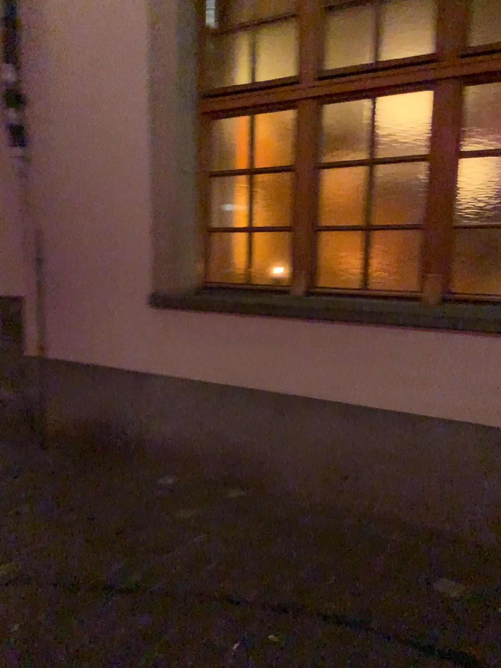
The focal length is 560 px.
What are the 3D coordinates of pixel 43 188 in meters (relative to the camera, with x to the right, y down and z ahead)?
(-1.28, -0.90, 3.48)

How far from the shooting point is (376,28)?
2605mm

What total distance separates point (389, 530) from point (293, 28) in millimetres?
2576

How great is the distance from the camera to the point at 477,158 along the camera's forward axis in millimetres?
2572

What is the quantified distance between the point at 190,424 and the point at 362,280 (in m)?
1.26

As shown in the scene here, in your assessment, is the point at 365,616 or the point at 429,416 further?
the point at 429,416

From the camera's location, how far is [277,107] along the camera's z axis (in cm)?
307

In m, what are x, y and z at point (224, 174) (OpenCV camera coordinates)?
(-0.15, -0.92, 3.25)

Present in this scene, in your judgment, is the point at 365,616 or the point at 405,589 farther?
the point at 405,589

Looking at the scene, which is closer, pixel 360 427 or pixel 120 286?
pixel 360 427

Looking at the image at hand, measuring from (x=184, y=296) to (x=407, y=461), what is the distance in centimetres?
149

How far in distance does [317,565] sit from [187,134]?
2.36 meters

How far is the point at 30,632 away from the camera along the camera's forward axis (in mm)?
1934

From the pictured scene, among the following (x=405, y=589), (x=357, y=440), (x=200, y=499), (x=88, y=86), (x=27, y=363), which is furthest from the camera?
(x=27, y=363)

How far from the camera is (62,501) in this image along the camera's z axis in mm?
3001

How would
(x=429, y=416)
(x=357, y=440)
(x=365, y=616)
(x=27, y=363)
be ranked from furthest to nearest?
1. (x=27, y=363)
2. (x=357, y=440)
3. (x=429, y=416)
4. (x=365, y=616)

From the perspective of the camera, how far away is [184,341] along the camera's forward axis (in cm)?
325

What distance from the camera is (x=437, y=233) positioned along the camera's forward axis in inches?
104

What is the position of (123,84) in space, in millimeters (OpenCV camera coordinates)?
(-764, -1503, 3375)

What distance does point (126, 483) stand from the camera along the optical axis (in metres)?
3.19

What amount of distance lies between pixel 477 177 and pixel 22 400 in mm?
3072

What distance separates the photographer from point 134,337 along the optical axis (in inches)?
135

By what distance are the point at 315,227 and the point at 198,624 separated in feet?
6.13
